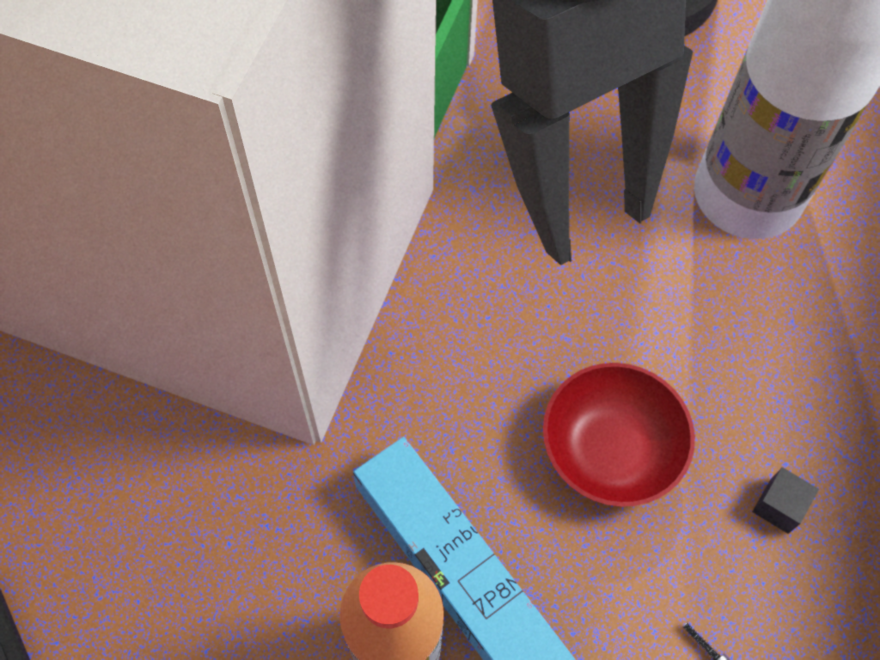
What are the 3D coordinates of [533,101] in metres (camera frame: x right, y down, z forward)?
(0.043, -0.106, 0.508)

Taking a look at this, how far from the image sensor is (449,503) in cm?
71.9

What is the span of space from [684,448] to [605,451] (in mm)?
55

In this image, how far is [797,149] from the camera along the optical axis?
740mm

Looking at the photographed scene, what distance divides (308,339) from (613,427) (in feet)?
0.82

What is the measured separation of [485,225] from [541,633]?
32.1 cm

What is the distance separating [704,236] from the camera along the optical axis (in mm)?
850

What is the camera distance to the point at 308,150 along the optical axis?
1.726 feet

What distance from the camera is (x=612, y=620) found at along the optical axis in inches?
28.57

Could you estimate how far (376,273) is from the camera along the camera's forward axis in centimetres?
76.7

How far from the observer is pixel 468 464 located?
77.0cm

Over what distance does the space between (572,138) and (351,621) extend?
0.46 m

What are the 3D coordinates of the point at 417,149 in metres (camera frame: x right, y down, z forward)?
(-0.016, -0.126, 0.759)

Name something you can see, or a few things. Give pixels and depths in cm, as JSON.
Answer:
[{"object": "bolt", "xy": [705, 644], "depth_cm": 71.2}, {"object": "block", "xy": [785, 500], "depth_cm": 73.3}]

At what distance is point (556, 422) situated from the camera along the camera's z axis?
2.509ft

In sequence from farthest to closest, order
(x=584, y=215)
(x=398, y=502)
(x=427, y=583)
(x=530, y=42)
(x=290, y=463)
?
(x=584, y=215) → (x=290, y=463) → (x=398, y=502) → (x=427, y=583) → (x=530, y=42)

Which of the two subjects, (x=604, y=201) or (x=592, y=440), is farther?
(x=604, y=201)

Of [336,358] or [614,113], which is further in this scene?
[614,113]
